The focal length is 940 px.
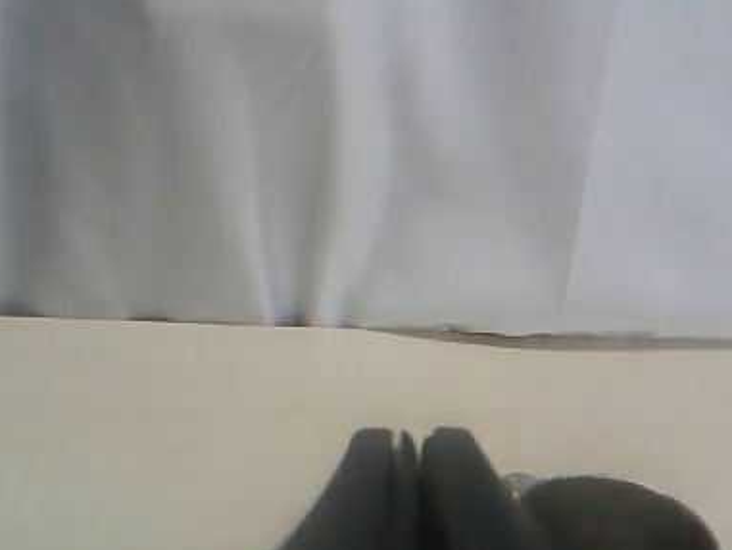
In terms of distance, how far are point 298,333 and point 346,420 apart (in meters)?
0.131

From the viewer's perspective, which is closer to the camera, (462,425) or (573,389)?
(462,425)

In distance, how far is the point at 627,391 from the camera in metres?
0.653

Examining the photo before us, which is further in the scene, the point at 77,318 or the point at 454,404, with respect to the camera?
the point at 77,318

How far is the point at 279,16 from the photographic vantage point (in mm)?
647

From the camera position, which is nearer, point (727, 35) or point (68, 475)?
point (68, 475)

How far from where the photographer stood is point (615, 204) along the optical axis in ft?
2.245

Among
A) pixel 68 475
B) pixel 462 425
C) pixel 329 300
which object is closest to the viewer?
pixel 68 475

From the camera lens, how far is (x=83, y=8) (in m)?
0.648

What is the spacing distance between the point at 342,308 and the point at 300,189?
0.323ft

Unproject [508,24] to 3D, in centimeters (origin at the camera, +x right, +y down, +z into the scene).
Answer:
(9.6, -17.0, 63.9)

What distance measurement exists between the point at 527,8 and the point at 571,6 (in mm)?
30

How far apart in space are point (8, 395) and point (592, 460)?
36.5cm

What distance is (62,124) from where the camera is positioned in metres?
0.673

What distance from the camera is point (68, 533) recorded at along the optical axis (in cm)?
48.3

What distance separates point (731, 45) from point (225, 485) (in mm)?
448

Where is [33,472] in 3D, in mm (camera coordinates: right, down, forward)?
(-181, 108, 532)

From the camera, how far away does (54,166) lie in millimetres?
683

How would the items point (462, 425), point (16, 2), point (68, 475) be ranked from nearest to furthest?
1. point (68, 475)
2. point (462, 425)
3. point (16, 2)

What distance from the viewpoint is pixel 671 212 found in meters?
0.689

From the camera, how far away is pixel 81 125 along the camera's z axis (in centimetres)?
67.4

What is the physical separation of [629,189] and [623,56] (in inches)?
3.75

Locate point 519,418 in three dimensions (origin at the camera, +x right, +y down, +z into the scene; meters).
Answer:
(0.100, 0.093, 0.609)
